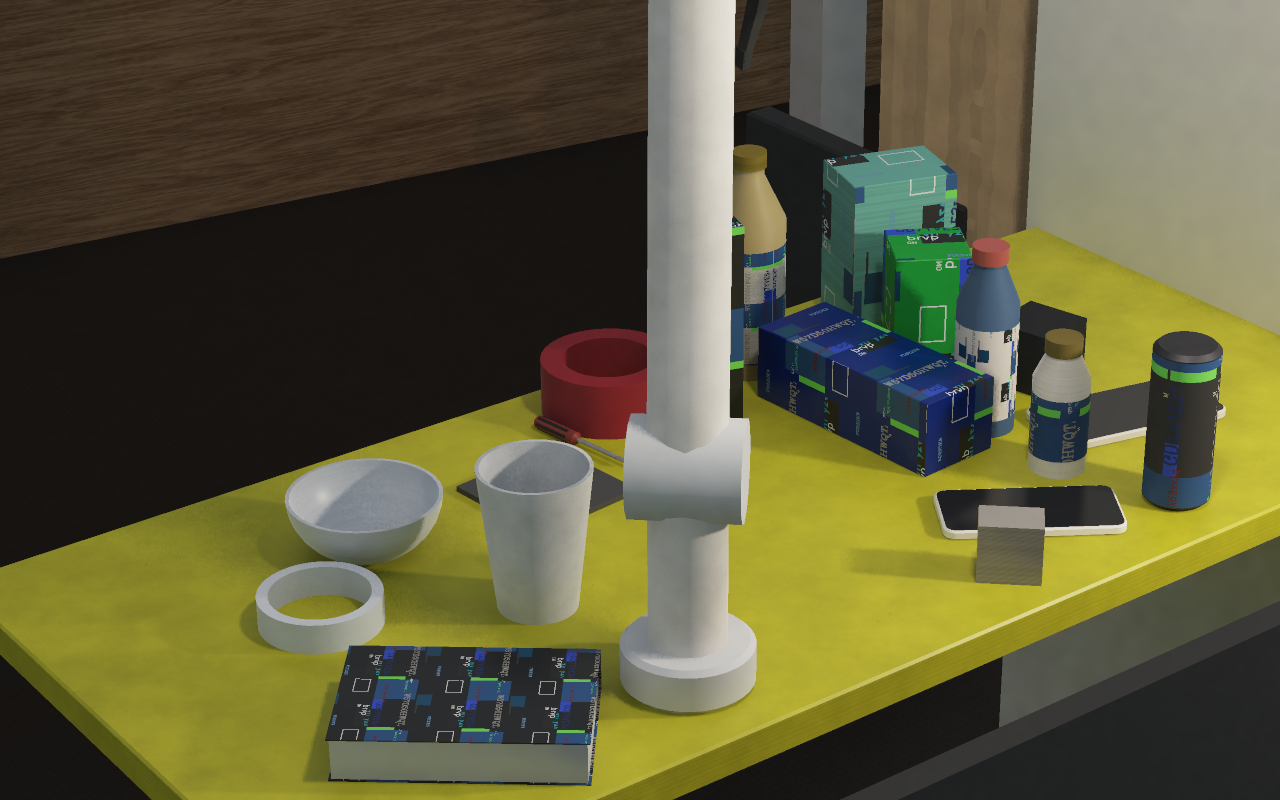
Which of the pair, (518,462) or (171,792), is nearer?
(171,792)

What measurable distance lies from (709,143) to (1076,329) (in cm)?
66.7

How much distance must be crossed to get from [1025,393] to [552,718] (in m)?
0.670

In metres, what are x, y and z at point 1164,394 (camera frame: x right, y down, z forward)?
(0.401, -0.004, 2.190)

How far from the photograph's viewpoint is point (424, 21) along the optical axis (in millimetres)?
5286

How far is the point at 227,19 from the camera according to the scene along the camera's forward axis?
5100 millimetres

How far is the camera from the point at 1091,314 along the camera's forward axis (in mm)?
2560

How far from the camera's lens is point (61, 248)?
5.114 m

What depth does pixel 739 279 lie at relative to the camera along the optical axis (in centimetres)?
232.3

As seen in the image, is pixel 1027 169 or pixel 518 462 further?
pixel 1027 169

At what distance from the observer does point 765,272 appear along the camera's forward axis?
7.885 ft

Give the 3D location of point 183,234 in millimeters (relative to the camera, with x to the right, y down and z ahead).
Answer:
(-823, -298, 5166)

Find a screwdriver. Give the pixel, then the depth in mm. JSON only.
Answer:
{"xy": [568, 435], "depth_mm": 2338}

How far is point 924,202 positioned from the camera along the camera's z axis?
2.465 m

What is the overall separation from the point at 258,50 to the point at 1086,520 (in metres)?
3.206

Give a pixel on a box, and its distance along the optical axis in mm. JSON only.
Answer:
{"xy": [875, 388], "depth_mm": 2298}

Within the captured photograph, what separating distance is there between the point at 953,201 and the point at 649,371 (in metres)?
0.642

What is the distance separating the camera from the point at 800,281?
13.508 ft

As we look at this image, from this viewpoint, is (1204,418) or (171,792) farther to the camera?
(1204,418)
